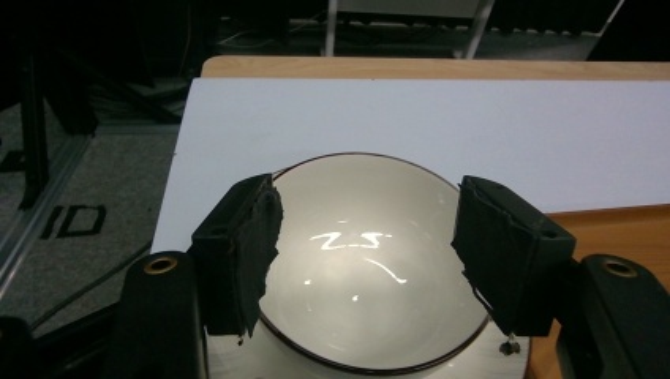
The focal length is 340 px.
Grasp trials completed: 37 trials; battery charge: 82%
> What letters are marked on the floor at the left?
ID, in dark lettering
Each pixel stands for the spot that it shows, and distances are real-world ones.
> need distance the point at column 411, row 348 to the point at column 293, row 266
Approx. 3.3 inches.
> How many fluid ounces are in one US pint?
One US pint contains 16 US fluid ounces.
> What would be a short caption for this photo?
Robot gripper over a pale bowl
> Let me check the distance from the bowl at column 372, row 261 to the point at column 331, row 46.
Approx. 62.7 inches.
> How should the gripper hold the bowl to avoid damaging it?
Gently, keeping it level
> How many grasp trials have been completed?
37 trials
